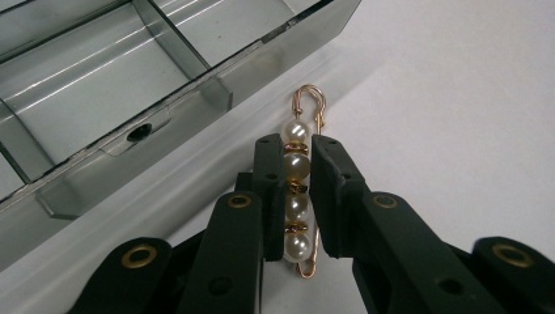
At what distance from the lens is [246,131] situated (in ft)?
0.376

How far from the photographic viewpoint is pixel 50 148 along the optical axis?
0.099 meters

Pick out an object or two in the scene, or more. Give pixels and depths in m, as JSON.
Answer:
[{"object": "pearl pin", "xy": [296, 190], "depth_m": 0.094}]

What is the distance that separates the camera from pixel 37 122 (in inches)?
3.96

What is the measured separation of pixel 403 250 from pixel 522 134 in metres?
0.133

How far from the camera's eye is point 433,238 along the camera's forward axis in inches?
2.38

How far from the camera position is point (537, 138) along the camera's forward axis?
5.63 inches

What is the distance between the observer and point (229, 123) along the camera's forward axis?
0.114 m

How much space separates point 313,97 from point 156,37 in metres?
0.069

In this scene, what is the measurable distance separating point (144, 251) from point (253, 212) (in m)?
0.025

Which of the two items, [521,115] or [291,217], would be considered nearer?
[291,217]

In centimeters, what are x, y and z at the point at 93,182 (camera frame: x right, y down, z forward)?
(-4.7, 0.6, 7.2)

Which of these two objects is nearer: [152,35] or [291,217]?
[291,217]

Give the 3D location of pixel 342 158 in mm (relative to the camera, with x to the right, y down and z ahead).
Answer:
(19, 1, 85)

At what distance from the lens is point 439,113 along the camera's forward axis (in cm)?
13.5

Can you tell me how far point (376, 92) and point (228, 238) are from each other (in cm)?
10.2

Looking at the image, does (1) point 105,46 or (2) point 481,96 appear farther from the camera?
(2) point 481,96

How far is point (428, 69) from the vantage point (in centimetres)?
14.0
